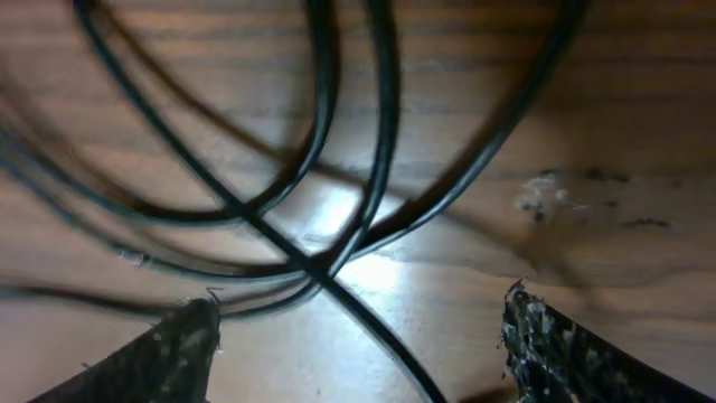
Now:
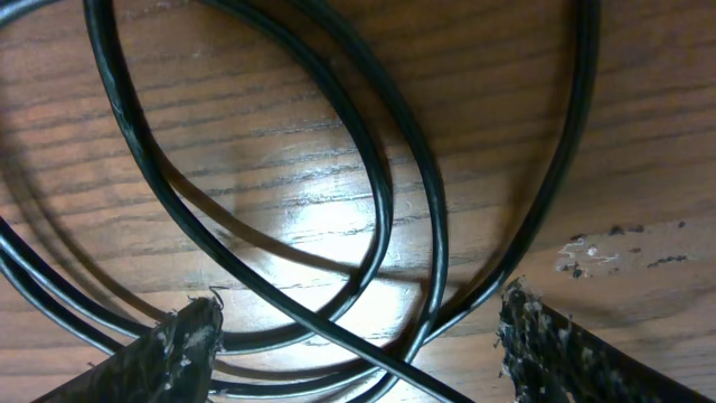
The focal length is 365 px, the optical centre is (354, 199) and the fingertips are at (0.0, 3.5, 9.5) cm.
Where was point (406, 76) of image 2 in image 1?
out of view
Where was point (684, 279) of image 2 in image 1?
[660, 249]
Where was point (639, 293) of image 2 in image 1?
[604, 255]
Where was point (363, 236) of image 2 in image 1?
[303, 121]
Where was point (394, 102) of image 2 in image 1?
out of view
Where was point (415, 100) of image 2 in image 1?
out of view
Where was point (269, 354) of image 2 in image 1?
[198, 236]
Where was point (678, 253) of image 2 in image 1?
[662, 218]
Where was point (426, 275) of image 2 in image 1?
[368, 180]
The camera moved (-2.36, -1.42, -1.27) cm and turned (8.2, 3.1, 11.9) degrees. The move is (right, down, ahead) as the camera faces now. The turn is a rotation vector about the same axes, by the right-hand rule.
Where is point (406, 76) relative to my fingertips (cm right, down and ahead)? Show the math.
Same point in image 1: out of view, so can't triangulate
Depth ≈ 9.0 cm
Right of the camera = (x - centre x) * depth / focal length = (406 - 354) * 9.0 / 365 = 1.3 cm
Down from the camera = (y - centre y) * depth / focal length = (76 - 199) * 9.0 / 365 = -3.0 cm
From the fingertips = (right, down, depth) - fingertips = (1.3, -3.0, 9.0) - (0.0, 3.5, 9.5) = (1.3, -6.5, -0.5) cm
Would the fingertips close on that exact spot? no
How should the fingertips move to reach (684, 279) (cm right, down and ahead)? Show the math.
Same point in image 1: (660, 249)
Lens distortion: small
With the camera's turn undone = (660, 249) rotated by (-8.2, -3.1, -11.9) degrees = (642, 238)
Shift in x = 642 - 684 = -42 px
Pixels from centre = 642 - 354 = 288 px
Depth = (focal length * move right - pixels from centre * move ahead) / shift = (365 * (-2.36) - 288 * (-1.27)) / (-42) = (-861.4 - (-365.76)) / (-42) = -495.64 / (-42) = 11.8 cm
Right of the camera = (x - centre x) * depth / focal length = (684 - 354) * 11.8 / 365 = 10.7 cm
Down from the camera = (y - centre y) * depth / focal length = (279 - 199) * 11.8 / 365 = 2.6 cm
From the fingertips = (right, down, depth) - fingertips = (10.7, 2.6, 11.8) - (0.0, 3.5, 9.5) = (10.7, -0.9, 2.3) cm
Would the fingertips close on that exact spot? no
